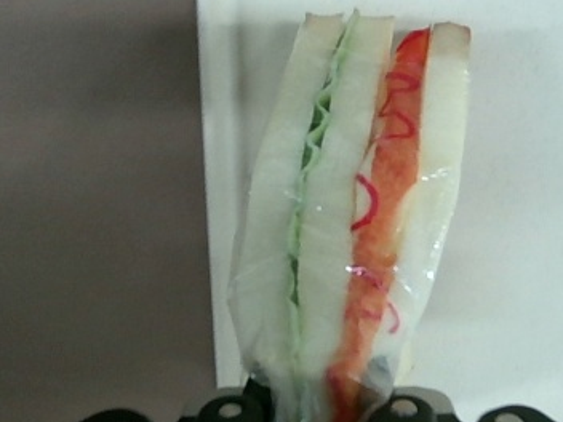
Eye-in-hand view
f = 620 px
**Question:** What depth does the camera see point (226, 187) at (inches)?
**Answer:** 8.9 in.

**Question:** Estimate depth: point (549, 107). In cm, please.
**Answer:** 20.1 cm.

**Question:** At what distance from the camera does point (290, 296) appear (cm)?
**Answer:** 13.4 cm.

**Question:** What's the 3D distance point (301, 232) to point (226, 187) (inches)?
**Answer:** 3.6 in.

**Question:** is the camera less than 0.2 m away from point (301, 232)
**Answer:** Yep.

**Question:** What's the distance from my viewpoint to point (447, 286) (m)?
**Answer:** 0.232 m.

